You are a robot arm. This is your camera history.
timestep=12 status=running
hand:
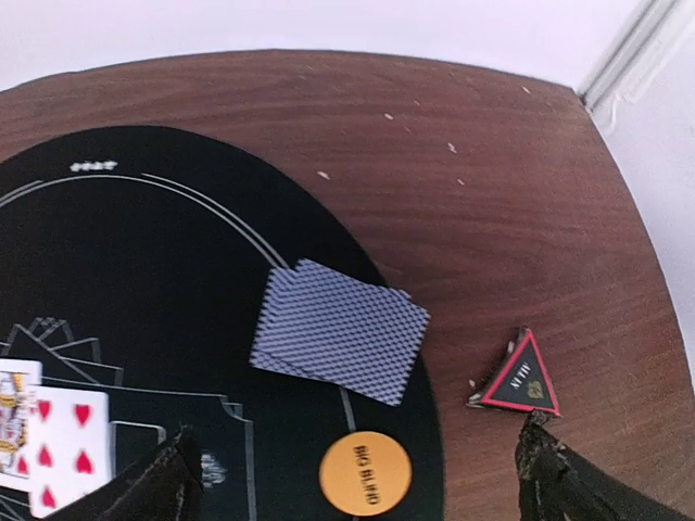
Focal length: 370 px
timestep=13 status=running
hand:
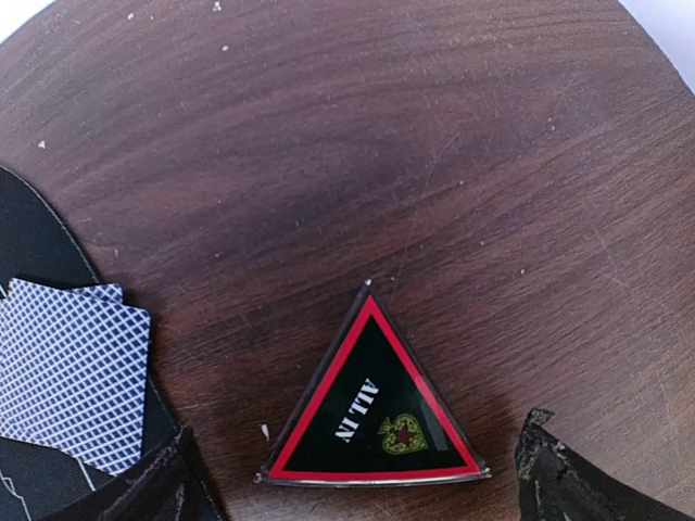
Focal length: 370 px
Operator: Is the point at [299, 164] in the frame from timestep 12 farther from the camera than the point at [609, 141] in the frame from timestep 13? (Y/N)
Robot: Y
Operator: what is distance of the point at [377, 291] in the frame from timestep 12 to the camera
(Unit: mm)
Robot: About 220 mm
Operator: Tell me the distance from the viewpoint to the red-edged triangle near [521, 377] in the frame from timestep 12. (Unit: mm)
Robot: About 206 mm
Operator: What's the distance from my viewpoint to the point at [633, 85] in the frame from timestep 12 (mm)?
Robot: About 341 mm
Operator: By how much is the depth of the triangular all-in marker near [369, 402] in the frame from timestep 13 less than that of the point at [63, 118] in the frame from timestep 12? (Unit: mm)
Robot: 153 mm
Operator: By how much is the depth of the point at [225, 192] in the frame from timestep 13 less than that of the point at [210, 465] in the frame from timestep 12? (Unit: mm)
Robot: 45 mm
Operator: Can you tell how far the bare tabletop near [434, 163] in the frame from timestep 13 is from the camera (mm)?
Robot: About 120 mm
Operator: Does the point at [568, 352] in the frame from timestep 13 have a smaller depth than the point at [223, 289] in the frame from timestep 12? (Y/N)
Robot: Y
